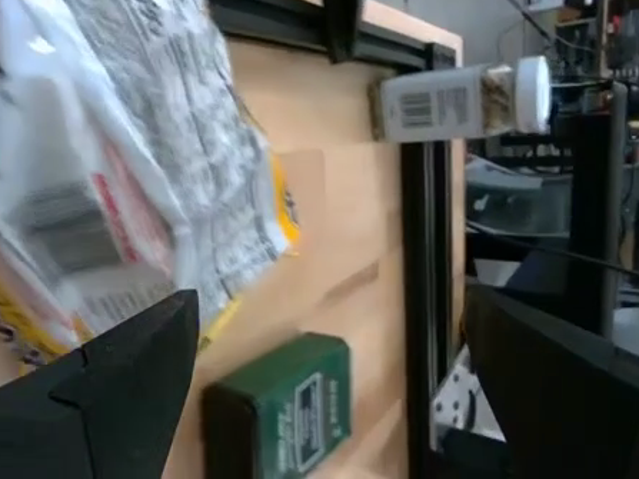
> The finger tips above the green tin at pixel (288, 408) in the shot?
yes
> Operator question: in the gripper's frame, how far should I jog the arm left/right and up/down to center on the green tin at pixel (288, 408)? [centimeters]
left by 1.2 centimeters, down by 9.3 centimeters
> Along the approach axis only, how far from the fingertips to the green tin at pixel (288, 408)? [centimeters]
7.2 centimeters
